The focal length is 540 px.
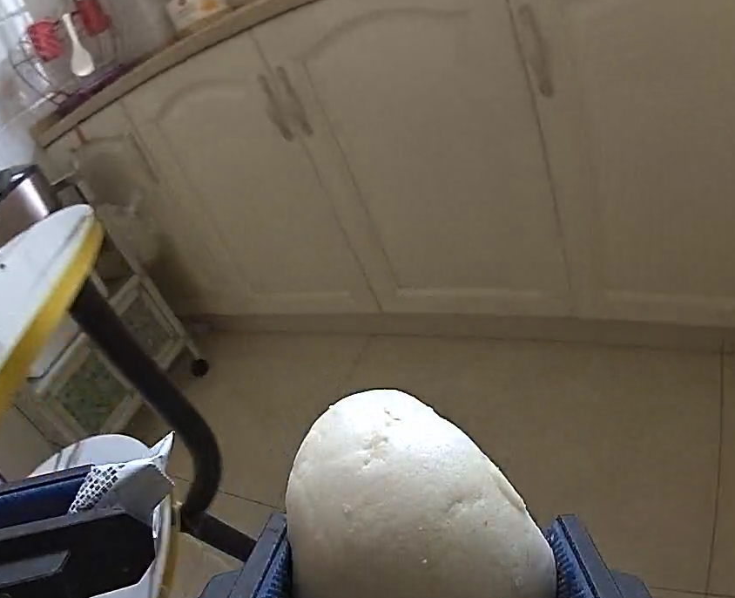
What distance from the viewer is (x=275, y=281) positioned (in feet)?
4.133

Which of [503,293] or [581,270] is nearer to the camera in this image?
[581,270]

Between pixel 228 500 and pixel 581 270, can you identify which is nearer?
pixel 581 270

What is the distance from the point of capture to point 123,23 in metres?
1.318

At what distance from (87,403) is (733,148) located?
4.514 ft

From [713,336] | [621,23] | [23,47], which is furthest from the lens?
[23,47]

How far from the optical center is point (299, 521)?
0.095 m

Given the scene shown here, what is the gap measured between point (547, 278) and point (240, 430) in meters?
0.740

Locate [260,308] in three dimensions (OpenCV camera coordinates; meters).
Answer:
(-0.271, 0.019, 1.349)

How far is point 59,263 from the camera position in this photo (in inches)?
11.96

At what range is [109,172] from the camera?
48.54 inches

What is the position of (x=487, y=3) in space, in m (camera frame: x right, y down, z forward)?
(0.153, -0.421, 0.658)

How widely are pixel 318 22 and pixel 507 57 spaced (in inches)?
11.98

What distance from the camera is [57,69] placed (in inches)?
47.85

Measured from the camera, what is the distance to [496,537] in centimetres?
8.8

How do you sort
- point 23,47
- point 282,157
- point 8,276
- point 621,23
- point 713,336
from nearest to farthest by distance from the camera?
point 8,276, point 621,23, point 713,336, point 282,157, point 23,47

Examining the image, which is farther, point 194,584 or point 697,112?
point 194,584

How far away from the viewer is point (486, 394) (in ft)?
3.270

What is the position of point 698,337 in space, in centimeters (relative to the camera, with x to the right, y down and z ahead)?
(60.2, 5.1, 84.3)

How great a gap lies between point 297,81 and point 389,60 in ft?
0.592

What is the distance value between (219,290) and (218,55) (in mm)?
643

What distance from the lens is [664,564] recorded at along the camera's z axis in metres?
0.613

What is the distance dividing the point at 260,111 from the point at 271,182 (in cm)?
15.9
